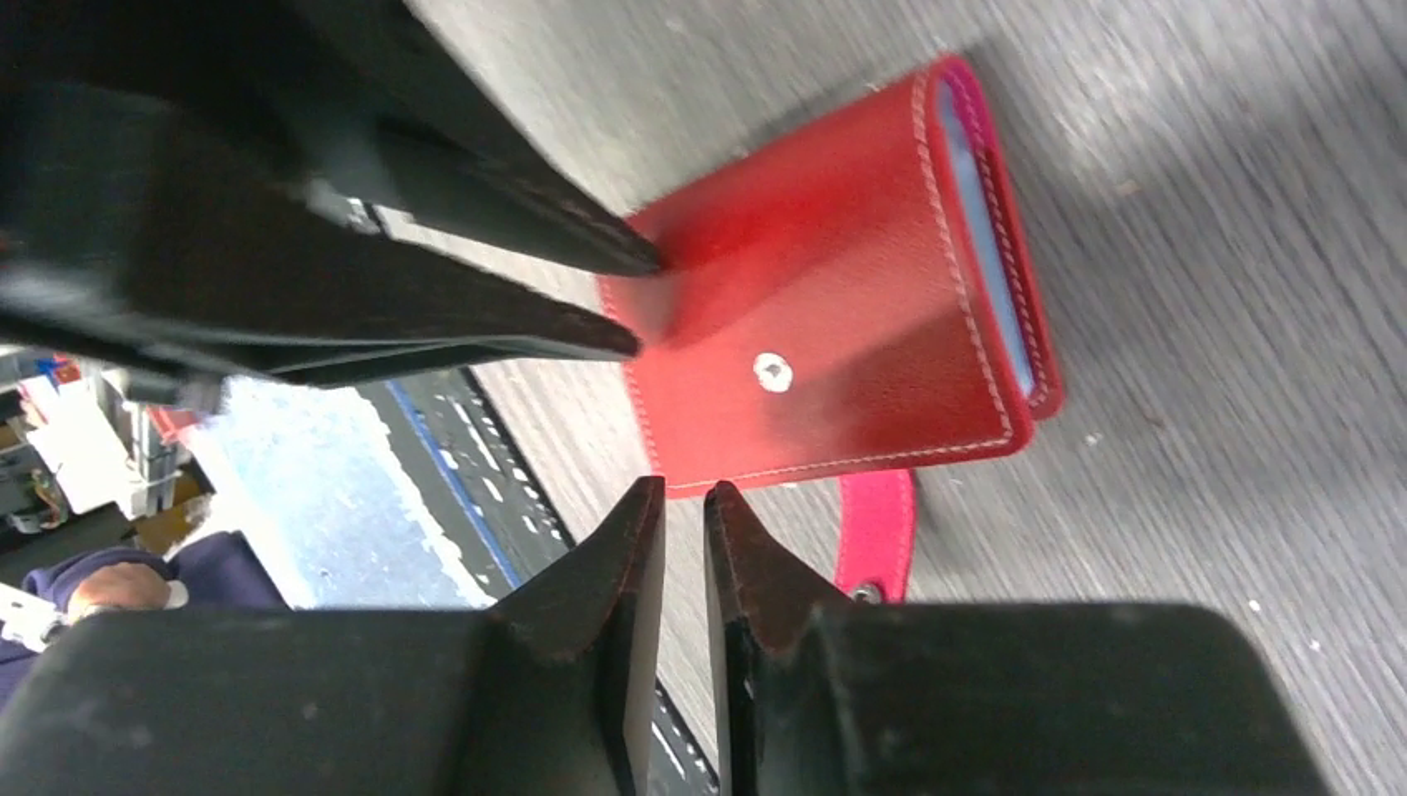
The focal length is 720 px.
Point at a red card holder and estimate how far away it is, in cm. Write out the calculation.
Location: (837, 315)
Edge pixels: (777, 142), (871, 470)
Span in the image = √((871 - 777)² + (470 - 142)²) = 341 px
True span ≈ 6.9 cm
Depth = focal length · true span / span in the image = 720 · 6.9 / 341 = 14.6 cm
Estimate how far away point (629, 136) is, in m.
0.20
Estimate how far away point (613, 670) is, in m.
0.07
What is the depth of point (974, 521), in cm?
17.8
